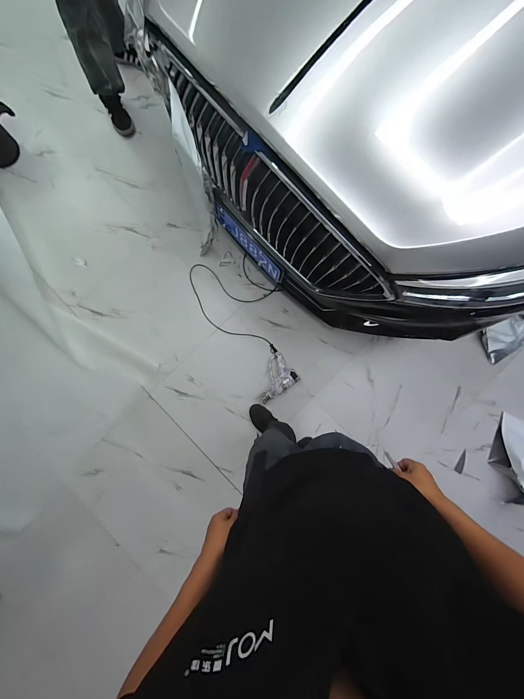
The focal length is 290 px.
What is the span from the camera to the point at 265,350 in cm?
153.8

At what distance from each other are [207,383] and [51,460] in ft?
3.086

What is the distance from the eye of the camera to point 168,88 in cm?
80.6

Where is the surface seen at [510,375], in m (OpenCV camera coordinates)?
(1.416, 0.150, 1.642)

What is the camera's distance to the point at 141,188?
63.84 inches

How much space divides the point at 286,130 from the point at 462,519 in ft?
7.567

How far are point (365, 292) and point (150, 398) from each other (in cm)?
116.4

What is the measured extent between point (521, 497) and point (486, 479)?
14.8cm

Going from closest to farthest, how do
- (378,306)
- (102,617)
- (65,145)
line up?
(378,306) → (102,617) → (65,145)

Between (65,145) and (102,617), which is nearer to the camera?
(102,617)

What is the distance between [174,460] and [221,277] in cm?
99.5

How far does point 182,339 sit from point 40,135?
4.492 ft

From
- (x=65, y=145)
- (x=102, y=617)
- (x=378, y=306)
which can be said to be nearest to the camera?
(x=378, y=306)

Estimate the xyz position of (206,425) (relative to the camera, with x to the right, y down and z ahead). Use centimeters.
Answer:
(-29.5, 40.5, 152.8)

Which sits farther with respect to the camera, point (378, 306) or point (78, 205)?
point (78, 205)

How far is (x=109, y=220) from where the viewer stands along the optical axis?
157.0 centimetres

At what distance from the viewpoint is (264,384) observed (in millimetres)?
1511

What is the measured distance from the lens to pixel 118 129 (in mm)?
1609

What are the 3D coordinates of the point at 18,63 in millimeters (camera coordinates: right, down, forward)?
(-1373, -1610, 1622)

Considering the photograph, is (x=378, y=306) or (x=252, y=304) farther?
(x=252, y=304)

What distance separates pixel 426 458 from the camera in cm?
154.7

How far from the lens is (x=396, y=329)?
1244 millimetres

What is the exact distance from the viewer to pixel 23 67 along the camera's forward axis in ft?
5.281
